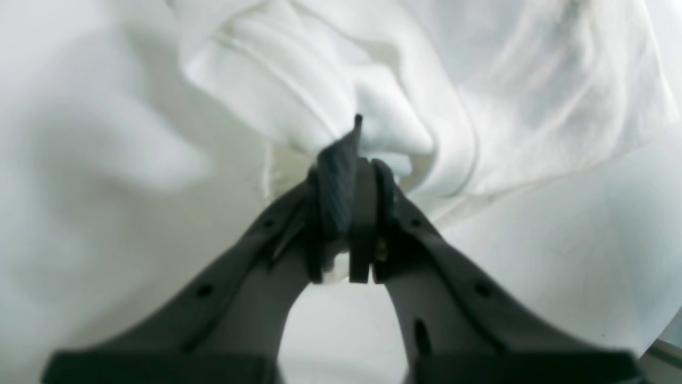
For this image, determine the depth of the spot at x=589, y=153.
approx. 17 centimetres
For this image, determine the depth of the spot at x=19, y=124.
approx. 16 centimetres
For this image, determine the depth of the spot at x=563, y=311.
approx. 19 centimetres
For this image, determine the depth of the spot at x=141, y=236.
approx. 17 centimetres
For this image, determine the depth of the spot at x=574, y=320.
approx. 19 centimetres
For this image, determine the depth of the spot at x=205, y=249.
approx. 17 centimetres
